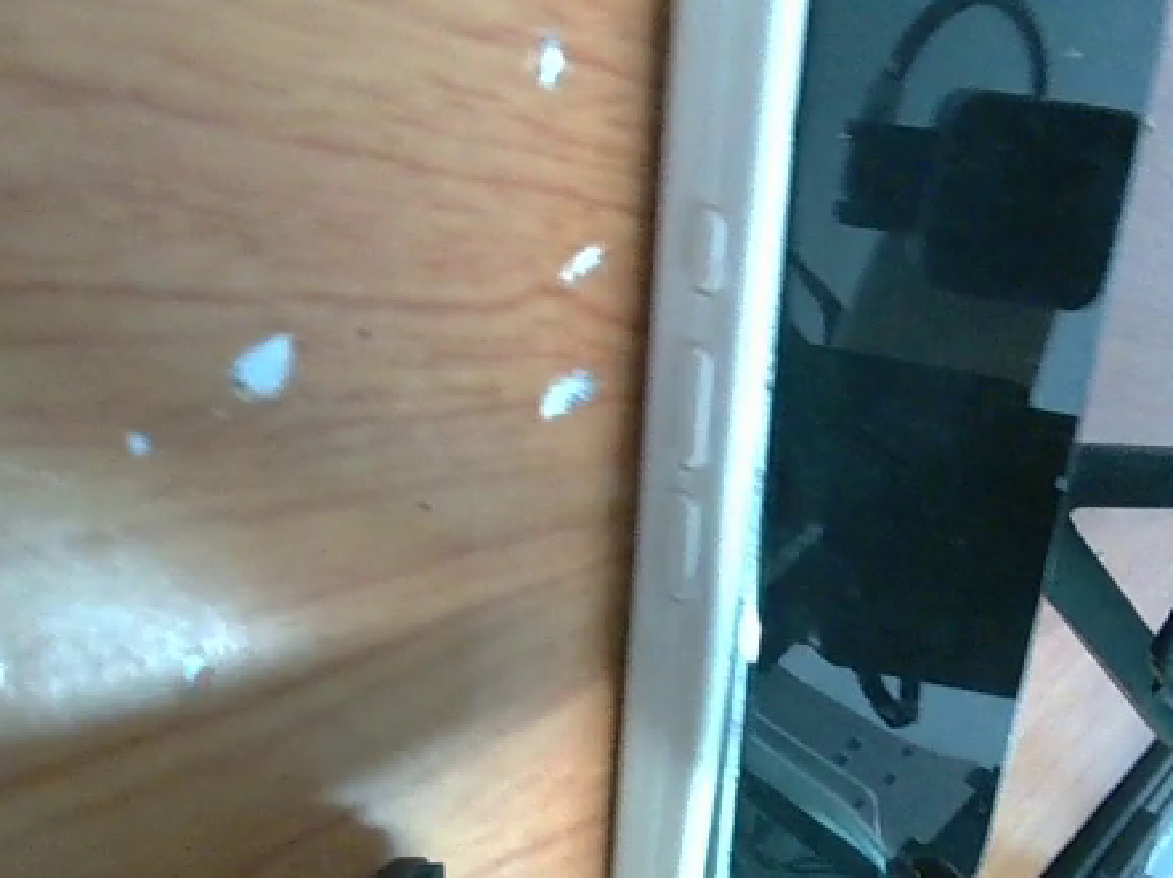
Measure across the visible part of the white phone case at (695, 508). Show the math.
Actual span: about 1.2 cm
Opposite edges: (637, 503), (761, 515)
Span in the image = sqrt((761 - 637)^2 + (515 - 503)^2) = 125 px
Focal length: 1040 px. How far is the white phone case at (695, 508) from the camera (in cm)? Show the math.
Distance = focal length * actual span / span in the image = 1040 * 1.2 / 125 = 10.0 cm
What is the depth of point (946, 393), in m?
0.110
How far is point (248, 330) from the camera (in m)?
0.067
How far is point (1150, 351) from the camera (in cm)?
25.4
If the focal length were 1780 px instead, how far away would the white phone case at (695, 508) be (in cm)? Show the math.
Distance = focal length * actual span / span in the image = 1780 * 1.2 / 125 = 17.1 cm
